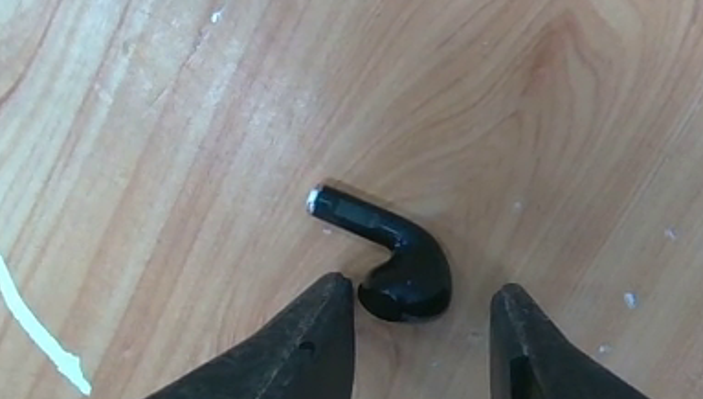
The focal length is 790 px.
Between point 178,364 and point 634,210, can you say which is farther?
point 178,364

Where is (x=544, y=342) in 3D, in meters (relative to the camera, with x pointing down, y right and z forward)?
(0.020, 0.027, 0.107)

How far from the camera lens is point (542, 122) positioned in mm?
138

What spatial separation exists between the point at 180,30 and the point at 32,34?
0.027m

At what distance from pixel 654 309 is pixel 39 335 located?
0.122 meters

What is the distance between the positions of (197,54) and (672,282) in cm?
9.7

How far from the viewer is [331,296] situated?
13.8 centimetres

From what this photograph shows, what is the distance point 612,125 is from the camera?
13.6cm

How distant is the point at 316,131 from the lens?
0.474 feet

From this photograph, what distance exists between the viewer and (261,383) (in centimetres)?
9.7

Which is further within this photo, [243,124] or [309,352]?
[243,124]

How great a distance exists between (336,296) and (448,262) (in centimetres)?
2.3

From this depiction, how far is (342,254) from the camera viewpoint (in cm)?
15.1

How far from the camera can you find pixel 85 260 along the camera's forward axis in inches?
6.26

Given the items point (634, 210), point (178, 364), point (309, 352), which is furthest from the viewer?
point (178, 364)

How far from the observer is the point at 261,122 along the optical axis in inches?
5.73

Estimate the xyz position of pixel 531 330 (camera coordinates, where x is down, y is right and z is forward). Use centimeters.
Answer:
(1.9, 2.6, 11.2)

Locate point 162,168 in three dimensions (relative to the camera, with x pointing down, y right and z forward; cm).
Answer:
(-0.6, -3.4, 15.1)

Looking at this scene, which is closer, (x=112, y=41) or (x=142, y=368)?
(x=112, y=41)

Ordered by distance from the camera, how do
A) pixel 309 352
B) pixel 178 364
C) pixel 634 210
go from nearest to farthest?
pixel 309 352, pixel 634 210, pixel 178 364

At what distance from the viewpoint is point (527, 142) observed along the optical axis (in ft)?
0.457

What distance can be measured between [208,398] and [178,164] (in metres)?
0.066
